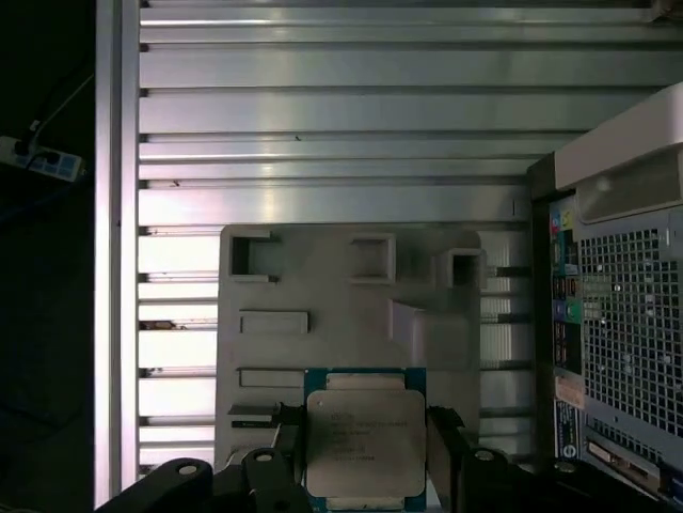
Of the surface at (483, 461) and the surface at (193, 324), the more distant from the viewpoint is the surface at (193, 324).
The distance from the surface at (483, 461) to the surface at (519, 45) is 37.2 centimeters.
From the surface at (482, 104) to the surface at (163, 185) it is 28.5 centimeters.
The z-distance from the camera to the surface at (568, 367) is 31.9 centimeters.
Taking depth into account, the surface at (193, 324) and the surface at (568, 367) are 30.0 centimeters apart.
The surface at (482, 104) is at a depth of 36.4 centimeters.
